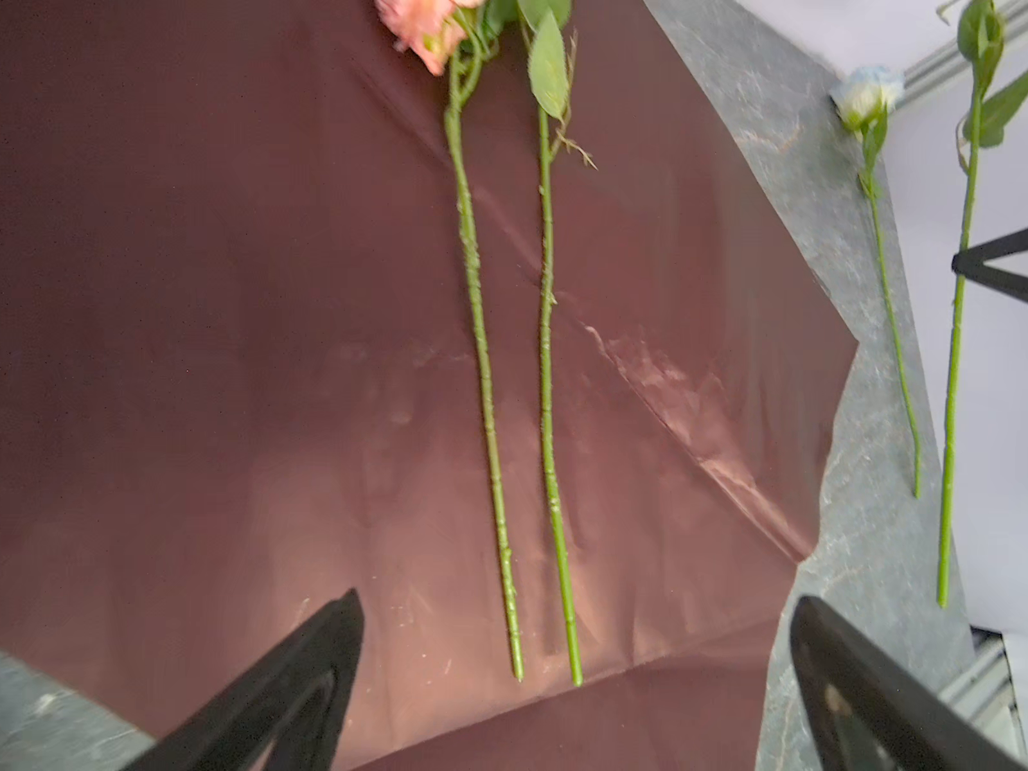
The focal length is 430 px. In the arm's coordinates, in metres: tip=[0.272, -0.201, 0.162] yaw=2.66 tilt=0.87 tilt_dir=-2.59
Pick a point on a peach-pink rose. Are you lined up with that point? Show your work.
Peach-pink rose: pixel (425, 27)
Where the gripper would land, going straight down: (406, 556)
Offset right in the image ~ -0.020 m (measured parallel to the ground, though from here the point appears right of the landing spot)
Offset up in the image ~ 0.256 m
Image right, in the arm's axes = (cos(yaw), sin(yaw)) = (cos(2.66), sin(2.66)) = (-0.886, 0.463)
Image up, in the arm's axes = (-sin(yaw), cos(yaw)) = (-0.463, -0.886)
Move = offset right * image right + offset up * image up = -0.020 * (-0.886, 0.463) + 0.256 * (-0.463, -0.886) = (-0.101, -0.236) m
Target = tip + move = (0.272, -0.201) + (-0.101, -0.236) = (0.171, -0.437) m
Distance to move = sqrt((-0.101)**2 + (-0.236)**2) = 0.257 m
Lined up (within 0.02 m)? 0.257 >= 0.02, so no
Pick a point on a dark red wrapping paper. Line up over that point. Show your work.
Dark red wrapping paper: pixel (211, 448)
Where the gripper would land, going straight down: (406, 556)
Offset right in the image ~ -0.084 m
Offset up in the image ~ 0.046 m
Image right, in the arm's axes = (cos(yaw), sin(yaw)) = (cos(2.66), sin(2.66)) = (-0.886, 0.463)
Image up, in the arm's axes = (-sin(yaw), cos(yaw)) = (-0.463, -0.886)
Move = offset right * image right + offset up * image up = -0.084 * (-0.886, 0.463) + 0.046 * (-0.463, -0.886) = (0.053, -0.080) m
Target = tip + move = (0.272, -0.201) + (0.053, -0.080) = (0.325, -0.281) m
Distance to move = sqrt(0.053**2 + (-0.080)**2) = 0.096 m
Lined up before moving (within 0.02 m)? 0.096 >= 0.02, so no
